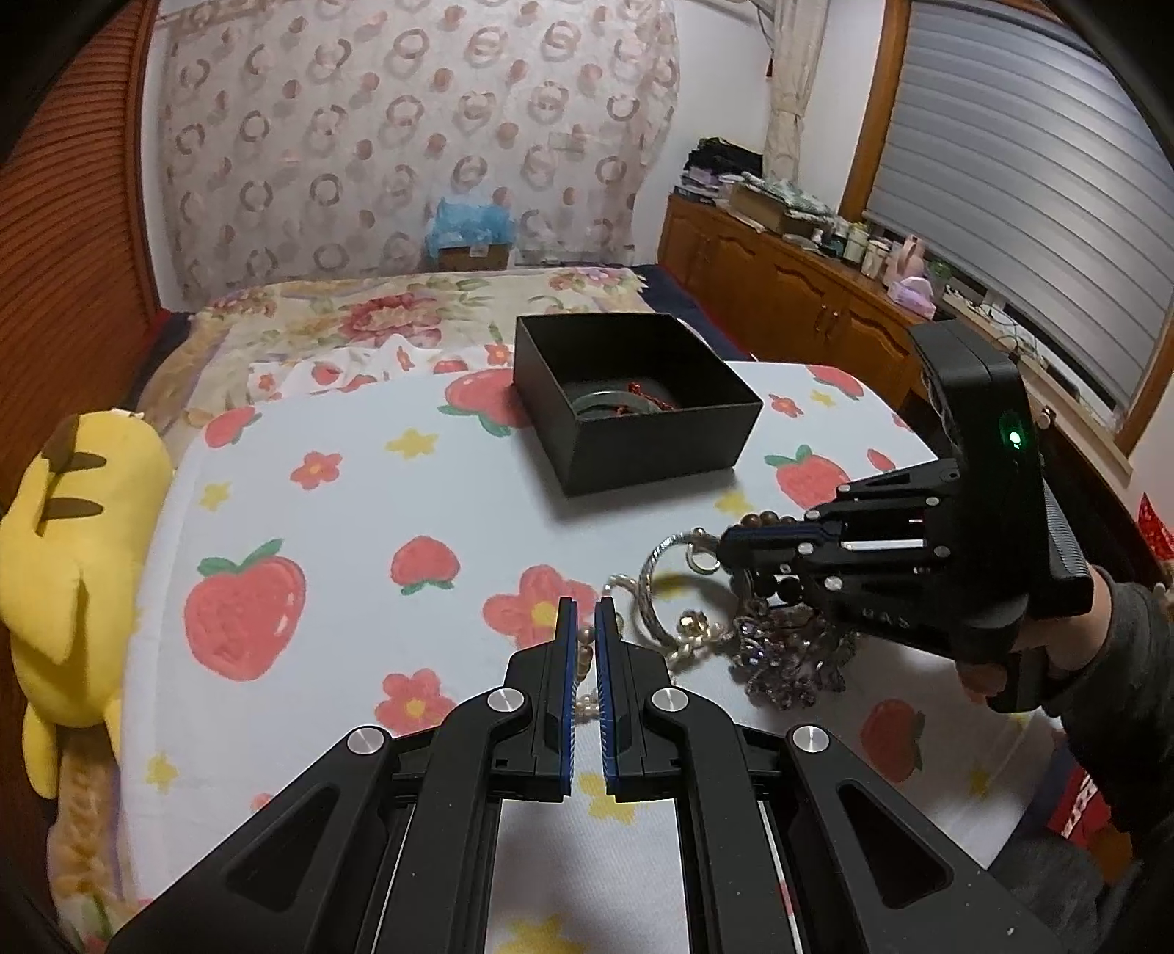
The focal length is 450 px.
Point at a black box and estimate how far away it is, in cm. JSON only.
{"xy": [564, 356], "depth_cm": 32.9}
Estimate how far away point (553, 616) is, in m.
0.211
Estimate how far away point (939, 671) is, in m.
0.209
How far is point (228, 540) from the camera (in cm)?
20.3
